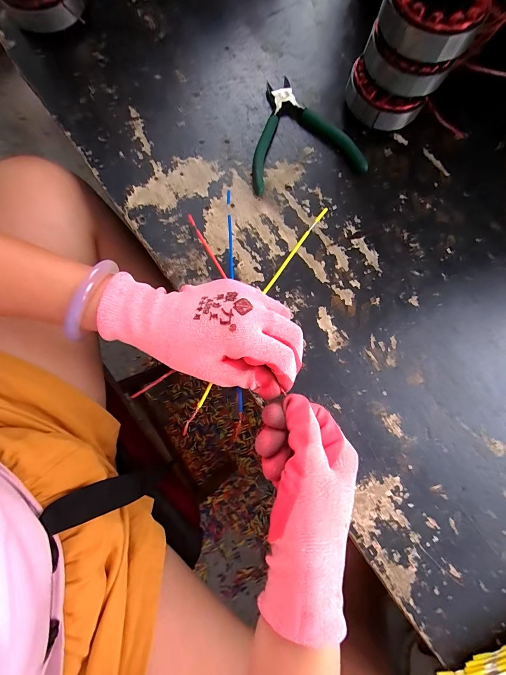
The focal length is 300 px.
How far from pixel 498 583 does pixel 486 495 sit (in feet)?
0.235

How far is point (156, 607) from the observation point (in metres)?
0.319

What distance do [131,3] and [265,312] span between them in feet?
1.492

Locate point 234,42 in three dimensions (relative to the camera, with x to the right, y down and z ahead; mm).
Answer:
(-23, -361, 370)

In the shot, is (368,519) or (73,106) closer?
(368,519)

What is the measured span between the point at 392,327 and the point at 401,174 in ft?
0.600

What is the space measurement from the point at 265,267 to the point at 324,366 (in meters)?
0.119

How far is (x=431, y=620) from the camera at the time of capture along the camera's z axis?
259mm

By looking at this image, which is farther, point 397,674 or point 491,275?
point 397,674

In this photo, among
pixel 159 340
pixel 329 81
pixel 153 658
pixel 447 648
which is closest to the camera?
pixel 159 340

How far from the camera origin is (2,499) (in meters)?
0.250

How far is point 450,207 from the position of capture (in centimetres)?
34.4

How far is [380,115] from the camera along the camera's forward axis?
333 mm

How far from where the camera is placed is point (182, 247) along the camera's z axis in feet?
1.041

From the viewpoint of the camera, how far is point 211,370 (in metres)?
0.225

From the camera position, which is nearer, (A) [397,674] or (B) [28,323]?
(B) [28,323]

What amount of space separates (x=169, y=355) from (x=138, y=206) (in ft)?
0.637

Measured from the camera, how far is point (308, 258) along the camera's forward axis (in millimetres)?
323

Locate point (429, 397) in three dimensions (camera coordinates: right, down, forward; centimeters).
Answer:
(17.4, 5.9, 29.9)

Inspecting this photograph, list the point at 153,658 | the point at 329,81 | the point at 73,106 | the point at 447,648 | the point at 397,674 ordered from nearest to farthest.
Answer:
the point at 447,648
the point at 153,658
the point at 73,106
the point at 329,81
the point at 397,674

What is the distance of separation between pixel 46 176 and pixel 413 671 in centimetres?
116.7

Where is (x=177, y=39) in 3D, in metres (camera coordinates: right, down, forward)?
(-0.092, -0.363, 0.370)

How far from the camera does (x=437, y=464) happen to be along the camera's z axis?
0.285 meters
